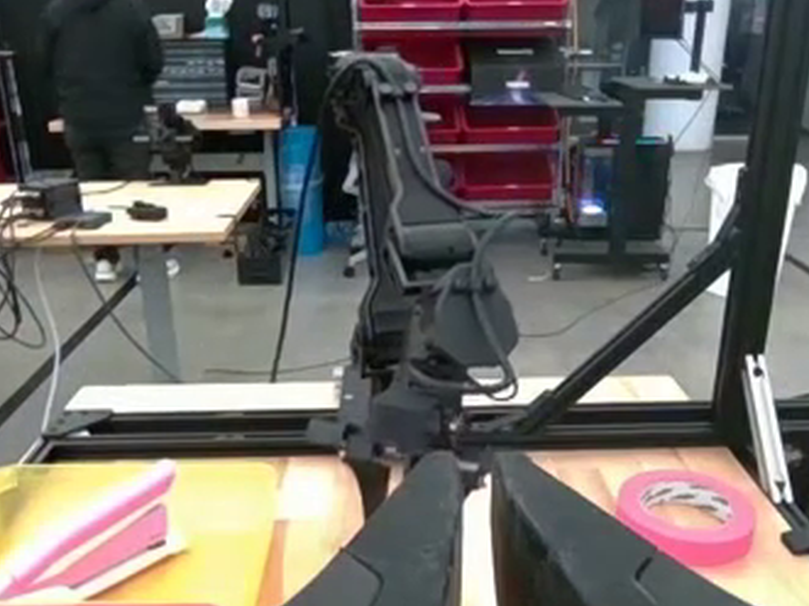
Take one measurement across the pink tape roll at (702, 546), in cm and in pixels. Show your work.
Actual span: about 11.6 cm
Edges: (616, 504), (753, 531)
Apparent span = sqrt((753 - 616)^2 + (531 - 504)^2) = 140 px
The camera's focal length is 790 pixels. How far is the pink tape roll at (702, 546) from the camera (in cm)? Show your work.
Depth = focal length * actual span / apparent span = 790 * 11.6 / 140 = 65.5 cm
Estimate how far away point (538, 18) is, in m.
3.66
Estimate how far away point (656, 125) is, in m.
3.85
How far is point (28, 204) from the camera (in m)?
2.16
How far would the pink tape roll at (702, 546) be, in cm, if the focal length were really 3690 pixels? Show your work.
Depth = focal length * actual span / apparent span = 3690 * 11.6 / 140 = 305.7 cm
